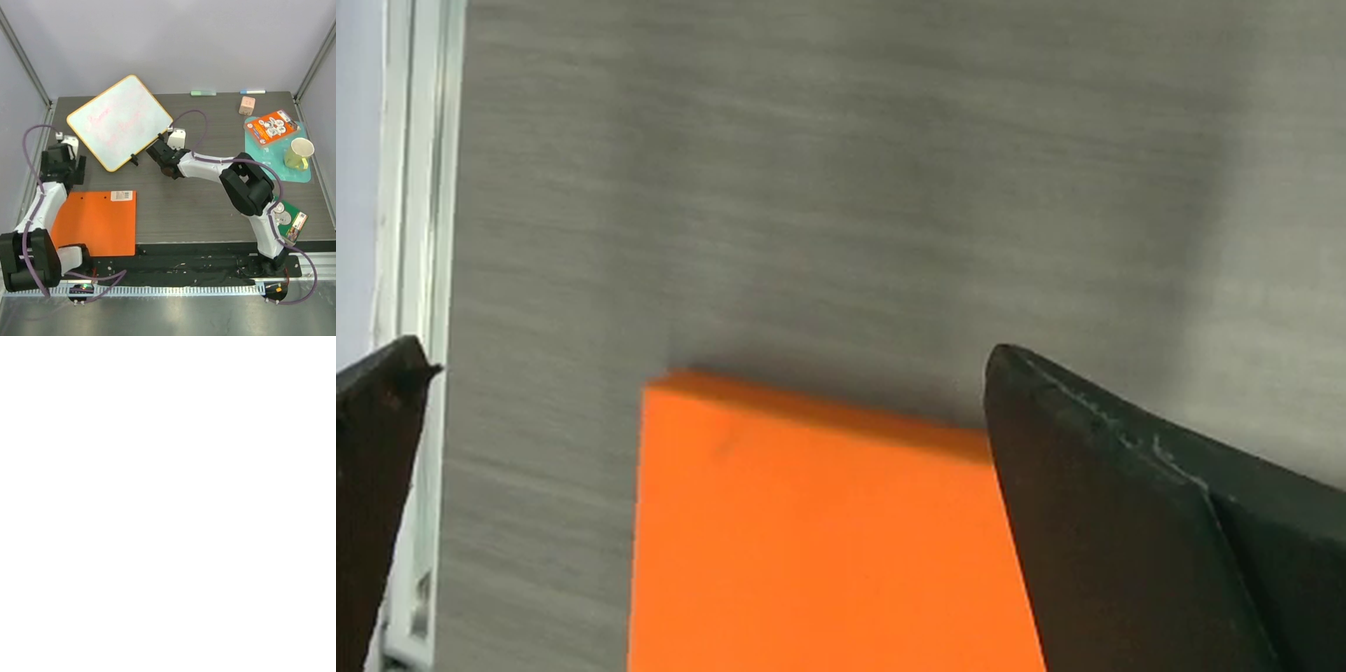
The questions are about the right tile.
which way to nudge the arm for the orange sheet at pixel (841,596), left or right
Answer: right
